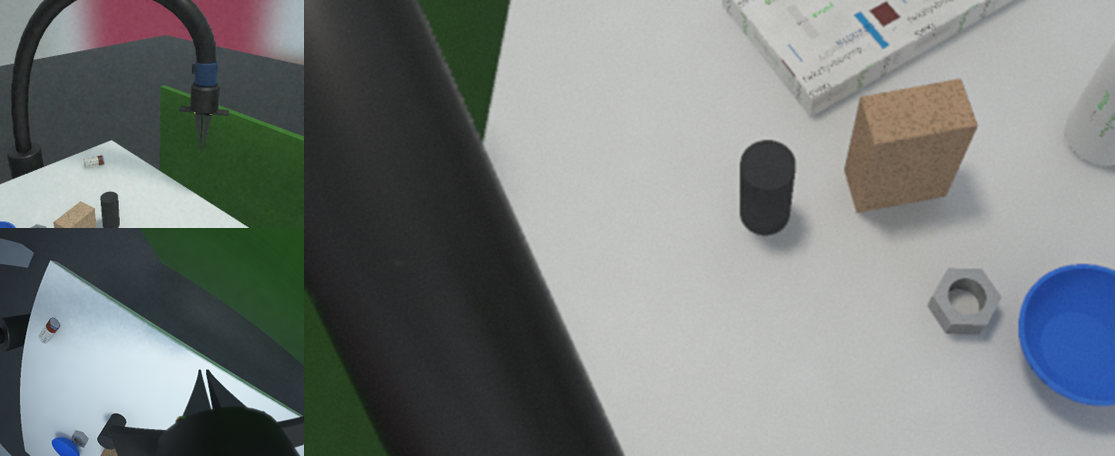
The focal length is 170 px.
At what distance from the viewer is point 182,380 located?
0.283 metres

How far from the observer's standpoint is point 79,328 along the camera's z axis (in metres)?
0.302

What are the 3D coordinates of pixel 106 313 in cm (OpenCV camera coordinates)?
(-7.9, -4.9, 28.4)

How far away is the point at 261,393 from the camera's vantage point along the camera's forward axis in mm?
261

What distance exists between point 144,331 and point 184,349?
0.071 meters

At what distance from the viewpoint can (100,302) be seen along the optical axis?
11.12 inches

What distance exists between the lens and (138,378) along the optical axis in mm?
298

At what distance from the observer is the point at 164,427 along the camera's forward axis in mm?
313

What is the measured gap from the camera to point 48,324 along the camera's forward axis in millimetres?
286

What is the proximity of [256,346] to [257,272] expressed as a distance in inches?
36.27

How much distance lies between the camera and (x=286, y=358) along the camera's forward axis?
1005 mm

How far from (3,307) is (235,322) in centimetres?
243.5

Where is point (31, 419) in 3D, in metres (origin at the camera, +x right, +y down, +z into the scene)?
(-0.400, 0.241, 0.416)

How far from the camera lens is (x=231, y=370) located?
1118 millimetres

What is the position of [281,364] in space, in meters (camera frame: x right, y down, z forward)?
(0.982, 0.185, 1.025)
